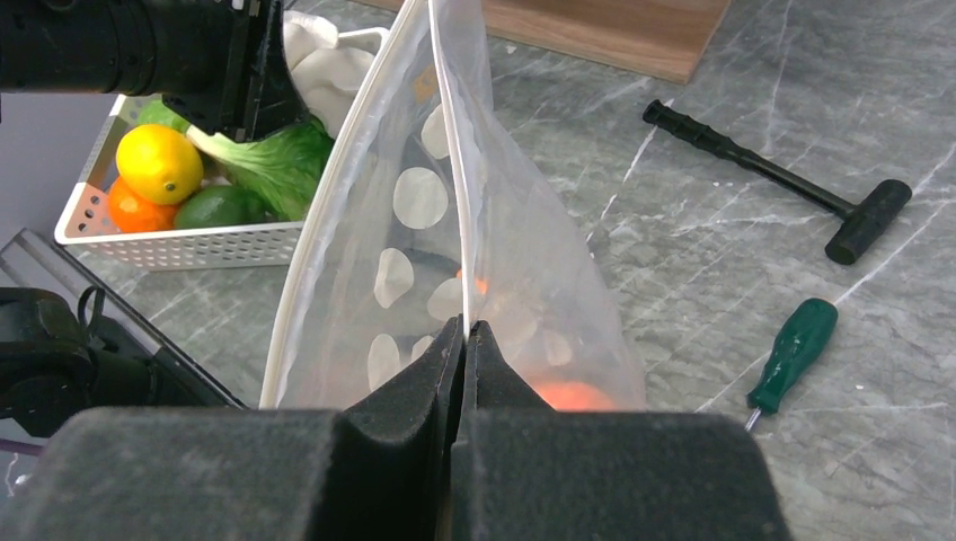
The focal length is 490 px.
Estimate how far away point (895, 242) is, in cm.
35.4
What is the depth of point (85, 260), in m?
0.523
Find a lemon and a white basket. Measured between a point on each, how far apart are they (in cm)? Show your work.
Lemon: pixel (157, 157), depth ≈ 40.7 cm
White basket: pixel (244, 245), depth ≈ 41.6 cm
Gap across the image ≈ 10.1 cm
Depth gap = 41.6 − 40.7 = 0.9 cm
Total distance = √(gap across the image² + depth gap²) = √(10.1² + 0.9²) = 10.1 cm
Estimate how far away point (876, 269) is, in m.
0.349
